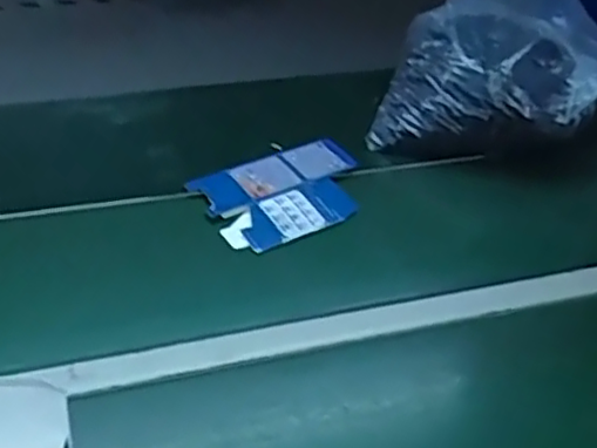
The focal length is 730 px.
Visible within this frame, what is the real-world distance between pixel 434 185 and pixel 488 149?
9.2cm

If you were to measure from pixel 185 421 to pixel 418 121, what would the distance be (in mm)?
544

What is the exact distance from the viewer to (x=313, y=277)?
2.852ft

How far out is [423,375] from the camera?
0.83 m

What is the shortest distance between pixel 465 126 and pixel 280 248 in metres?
0.34

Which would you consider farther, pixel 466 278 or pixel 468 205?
pixel 468 205

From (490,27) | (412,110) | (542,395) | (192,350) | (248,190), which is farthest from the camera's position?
(490,27)

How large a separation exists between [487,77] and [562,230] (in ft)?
0.84

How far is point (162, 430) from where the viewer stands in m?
0.75

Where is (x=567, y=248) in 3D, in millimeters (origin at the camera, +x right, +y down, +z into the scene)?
(397, 35, 1104)

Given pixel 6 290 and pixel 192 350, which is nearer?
pixel 192 350

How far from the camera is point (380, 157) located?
1.08 metres

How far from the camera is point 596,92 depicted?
1.06 meters

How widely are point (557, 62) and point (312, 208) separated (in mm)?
442

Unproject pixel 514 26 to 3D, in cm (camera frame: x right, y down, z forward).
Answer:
(35.0, -32.1, 119.3)

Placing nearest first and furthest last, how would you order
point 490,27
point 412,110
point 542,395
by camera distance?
point 542,395, point 412,110, point 490,27

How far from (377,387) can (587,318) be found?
29.0 cm

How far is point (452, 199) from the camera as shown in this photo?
1.06 meters

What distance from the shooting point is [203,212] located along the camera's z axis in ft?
3.05

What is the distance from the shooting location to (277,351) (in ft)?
2.57

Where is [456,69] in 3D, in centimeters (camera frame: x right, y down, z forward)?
(22.5, -21.9, 104.4)

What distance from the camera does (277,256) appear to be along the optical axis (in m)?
0.89

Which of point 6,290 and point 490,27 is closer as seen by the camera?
point 6,290
